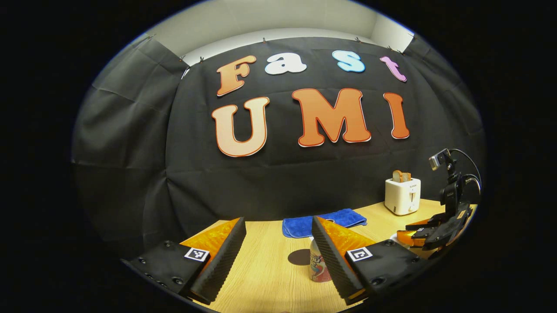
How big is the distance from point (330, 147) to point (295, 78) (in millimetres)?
436

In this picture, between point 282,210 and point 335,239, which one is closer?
point 335,239

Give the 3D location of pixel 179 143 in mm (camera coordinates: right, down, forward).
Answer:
(-550, -96, 628)

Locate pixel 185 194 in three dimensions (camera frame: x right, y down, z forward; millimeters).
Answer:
(-500, 222, 610)

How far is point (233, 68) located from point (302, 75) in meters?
0.420

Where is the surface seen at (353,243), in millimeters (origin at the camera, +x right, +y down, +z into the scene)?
(57, 73, 75)

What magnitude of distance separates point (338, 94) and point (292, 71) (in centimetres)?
28.0

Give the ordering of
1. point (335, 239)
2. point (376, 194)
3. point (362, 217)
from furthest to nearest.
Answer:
point (376, 194) → point (362, 217) → point (335, 239)

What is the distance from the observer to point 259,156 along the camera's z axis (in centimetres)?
59.5

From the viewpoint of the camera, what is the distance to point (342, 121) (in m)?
0.567

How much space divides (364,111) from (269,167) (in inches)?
21.81

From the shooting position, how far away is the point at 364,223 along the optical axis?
41.0 centimetres

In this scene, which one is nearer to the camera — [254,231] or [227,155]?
[254,231]

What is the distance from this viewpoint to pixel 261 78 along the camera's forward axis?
613 mm

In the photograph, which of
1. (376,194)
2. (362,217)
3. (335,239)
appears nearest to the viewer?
(335,239)

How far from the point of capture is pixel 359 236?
83mm

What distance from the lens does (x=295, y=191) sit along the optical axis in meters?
0.591

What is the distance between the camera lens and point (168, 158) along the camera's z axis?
62.1 centimetres

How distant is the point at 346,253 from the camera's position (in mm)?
63

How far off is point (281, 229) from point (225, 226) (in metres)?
0.477

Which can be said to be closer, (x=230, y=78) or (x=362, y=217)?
(x=362, y=217)

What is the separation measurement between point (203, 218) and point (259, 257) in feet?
1.489

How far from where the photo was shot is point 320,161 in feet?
1.915
